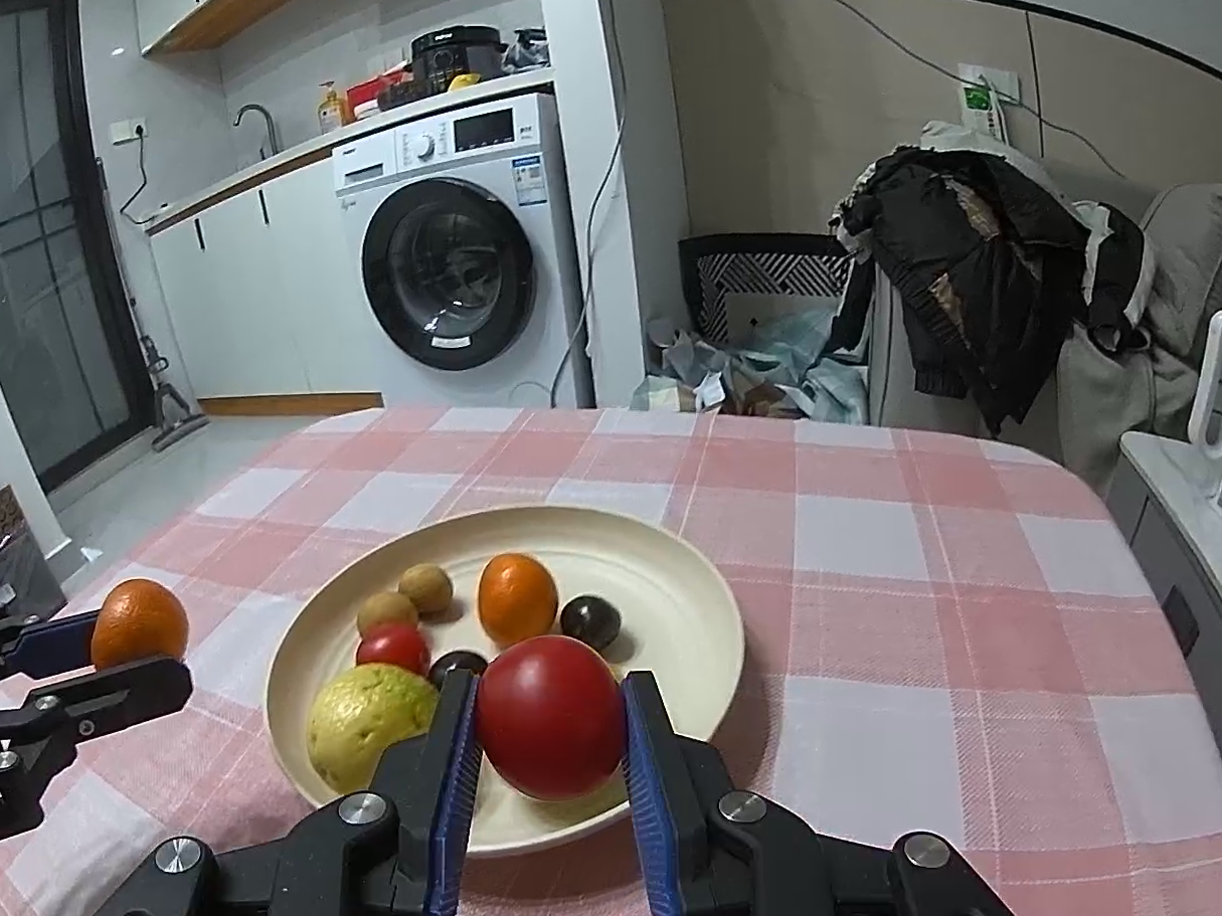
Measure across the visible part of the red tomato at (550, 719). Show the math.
True size ≈ 3.1 cm
Edge pixels: (525, 642), (576, 795)
Size in pixels = √((576 − 525)² + (795 − 642)²) = 161 px
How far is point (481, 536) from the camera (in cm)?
32.9
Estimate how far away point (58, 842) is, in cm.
19.7
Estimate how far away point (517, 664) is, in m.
0.113
